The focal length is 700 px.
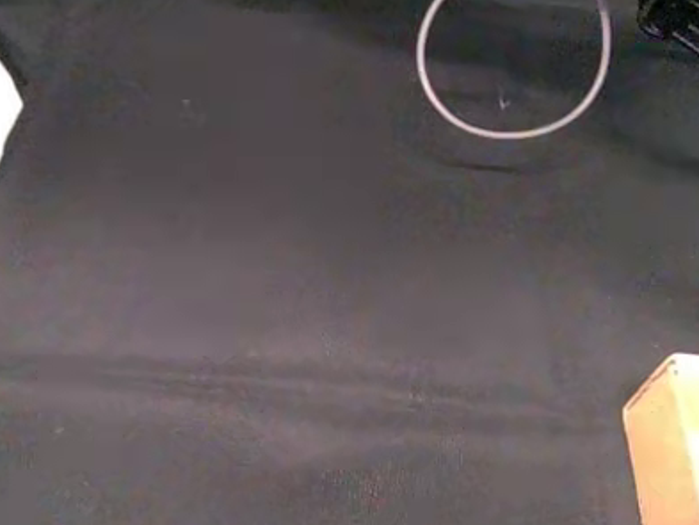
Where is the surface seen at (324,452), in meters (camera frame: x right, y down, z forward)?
(-0.009, 0.070, 0.252)

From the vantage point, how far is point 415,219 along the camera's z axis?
32.8cm

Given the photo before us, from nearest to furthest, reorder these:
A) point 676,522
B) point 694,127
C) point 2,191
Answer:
point 676,522, point 2,191, point 694,127

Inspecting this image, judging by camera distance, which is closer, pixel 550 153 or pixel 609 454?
pixel 609 454

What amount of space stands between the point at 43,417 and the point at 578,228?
0.246 m

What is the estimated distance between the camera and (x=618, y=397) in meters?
0.283

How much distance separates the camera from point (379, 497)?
24.5 cm

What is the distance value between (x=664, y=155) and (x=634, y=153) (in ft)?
0.050

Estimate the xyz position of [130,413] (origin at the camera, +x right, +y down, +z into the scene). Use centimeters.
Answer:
(-8.2, 5.7, 25.1)

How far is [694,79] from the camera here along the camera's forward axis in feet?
1.364

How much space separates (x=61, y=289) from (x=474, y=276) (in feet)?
0.578

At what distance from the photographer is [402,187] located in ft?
1.116

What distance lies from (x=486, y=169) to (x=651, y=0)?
3.83 inches

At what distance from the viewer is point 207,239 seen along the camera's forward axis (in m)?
0.307

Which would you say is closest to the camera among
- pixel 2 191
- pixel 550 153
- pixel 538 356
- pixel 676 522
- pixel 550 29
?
pixel 676 522

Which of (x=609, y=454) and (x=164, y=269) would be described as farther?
(x=164, y=269)

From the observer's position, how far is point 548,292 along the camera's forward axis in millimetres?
311

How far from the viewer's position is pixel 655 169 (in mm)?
367

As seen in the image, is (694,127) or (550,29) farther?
(550,29)

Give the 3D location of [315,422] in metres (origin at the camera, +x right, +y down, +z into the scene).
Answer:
(-0.013, 0.060, 0.259)

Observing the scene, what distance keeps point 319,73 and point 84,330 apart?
0.630 feet

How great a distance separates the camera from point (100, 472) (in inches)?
9.29

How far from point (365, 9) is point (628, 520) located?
0.306 meters
